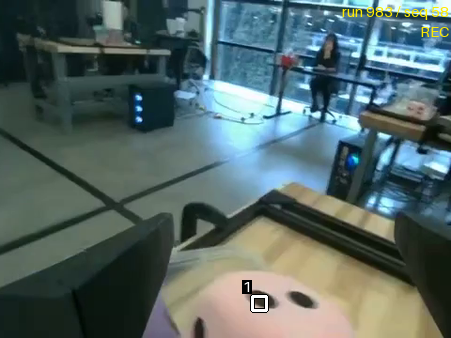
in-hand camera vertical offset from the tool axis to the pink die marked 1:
6 centimeters down
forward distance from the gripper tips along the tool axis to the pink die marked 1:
3 centimeters
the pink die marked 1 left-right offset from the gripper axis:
1 centimeter to the left
